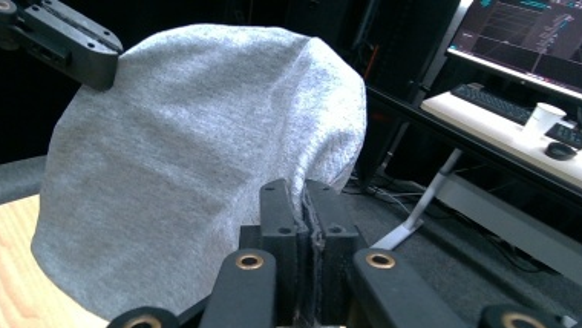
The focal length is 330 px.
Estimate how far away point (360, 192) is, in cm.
190.9
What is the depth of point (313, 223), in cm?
8.6
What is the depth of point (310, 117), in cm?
12.4
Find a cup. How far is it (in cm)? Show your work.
Location: (547, 114)
Edge pixels: (535, 136), (552, 106)
Apparent size = sqrt((552 - 535)^2 + (136 - 106)^2) = 34 px
Physical size: about 9.9 cm
Depth = focal length * physical size / apparent size = 330 * 9.9 / 34 = 96.1 cm
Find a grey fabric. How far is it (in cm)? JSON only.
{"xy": [228, 112], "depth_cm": 17.0}
